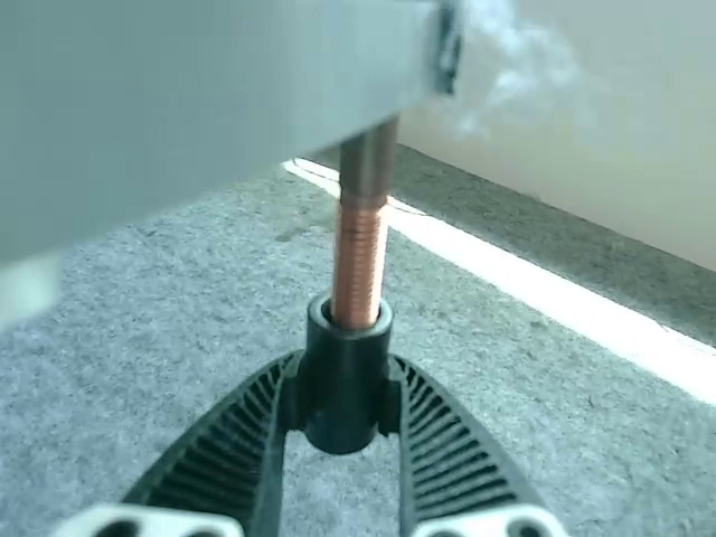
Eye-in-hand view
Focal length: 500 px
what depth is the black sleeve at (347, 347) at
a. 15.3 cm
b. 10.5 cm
b
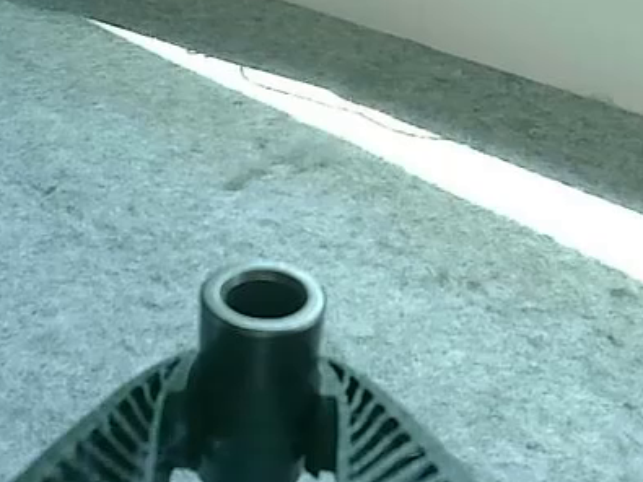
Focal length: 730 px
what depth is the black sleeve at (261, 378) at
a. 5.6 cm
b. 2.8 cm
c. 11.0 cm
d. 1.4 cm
c
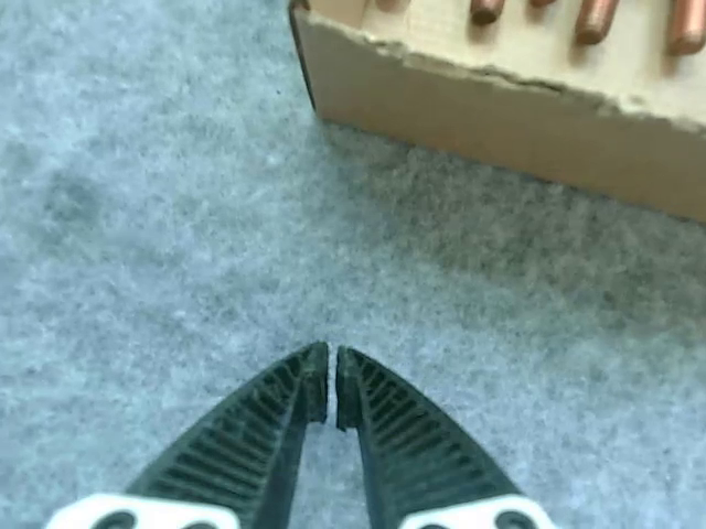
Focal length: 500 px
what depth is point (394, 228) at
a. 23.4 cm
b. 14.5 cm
b
